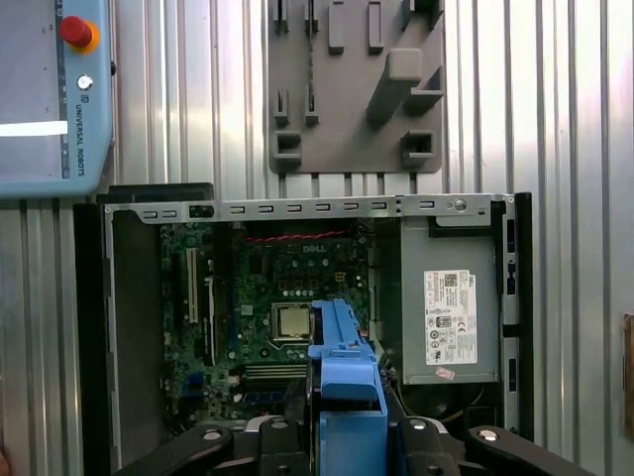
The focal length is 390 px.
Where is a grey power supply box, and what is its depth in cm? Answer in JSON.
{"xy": [451, 308], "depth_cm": 32.1}
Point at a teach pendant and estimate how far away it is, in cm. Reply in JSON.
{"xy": [50, 94], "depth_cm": 43.8}
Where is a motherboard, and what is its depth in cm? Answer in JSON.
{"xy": [278, 298], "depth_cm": 46.0}
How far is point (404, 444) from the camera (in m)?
0.104
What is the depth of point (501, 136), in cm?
47.5
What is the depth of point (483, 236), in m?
0.316
